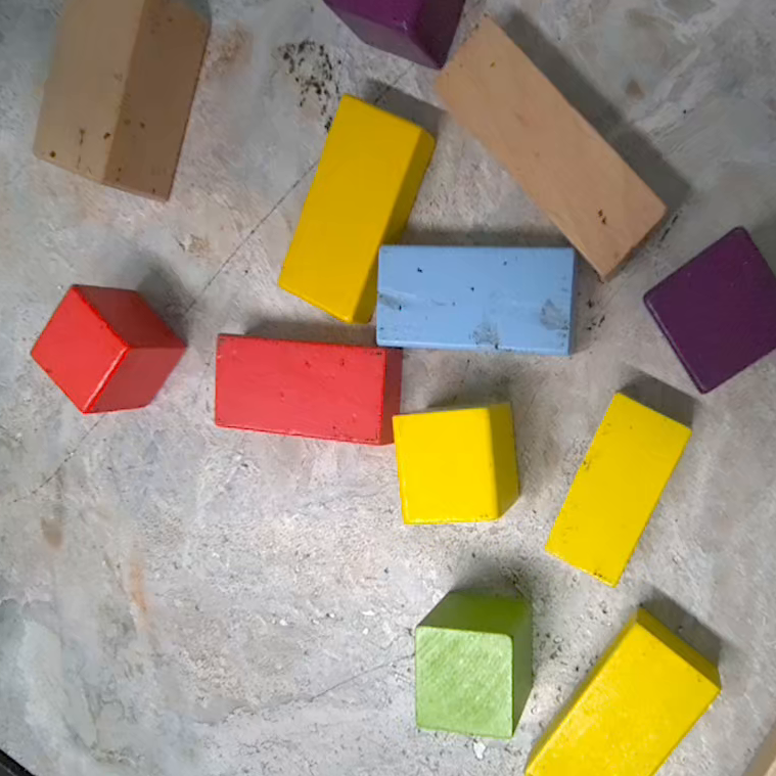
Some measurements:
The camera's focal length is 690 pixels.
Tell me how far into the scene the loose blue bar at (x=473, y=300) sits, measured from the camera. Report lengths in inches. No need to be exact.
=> 8
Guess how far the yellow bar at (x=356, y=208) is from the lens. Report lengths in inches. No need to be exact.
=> 8
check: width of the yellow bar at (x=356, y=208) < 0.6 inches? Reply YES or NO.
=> NO
